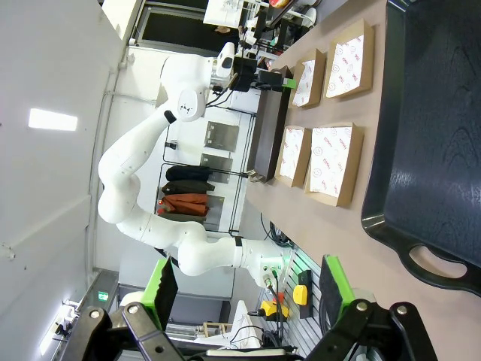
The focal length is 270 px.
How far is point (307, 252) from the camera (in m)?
0.567
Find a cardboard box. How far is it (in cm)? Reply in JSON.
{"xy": [353, 153], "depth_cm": 43.6}
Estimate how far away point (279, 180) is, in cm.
72.9
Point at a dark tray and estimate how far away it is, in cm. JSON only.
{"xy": [423, 198], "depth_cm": 28.2}
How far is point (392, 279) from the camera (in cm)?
31.4
